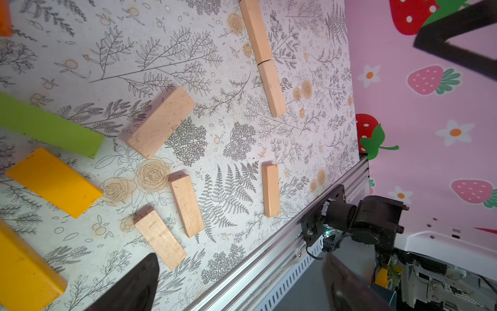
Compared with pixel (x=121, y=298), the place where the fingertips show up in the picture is higher.
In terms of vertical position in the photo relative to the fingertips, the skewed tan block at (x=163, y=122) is further up.
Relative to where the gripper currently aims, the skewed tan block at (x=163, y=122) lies 93 mm left and 34 mm up.
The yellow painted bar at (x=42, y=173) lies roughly 186 mm from the fingertips.
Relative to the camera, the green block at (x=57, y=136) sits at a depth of 156 mm.
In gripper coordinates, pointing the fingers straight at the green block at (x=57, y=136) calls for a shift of 165 mm left and 37 mm up.
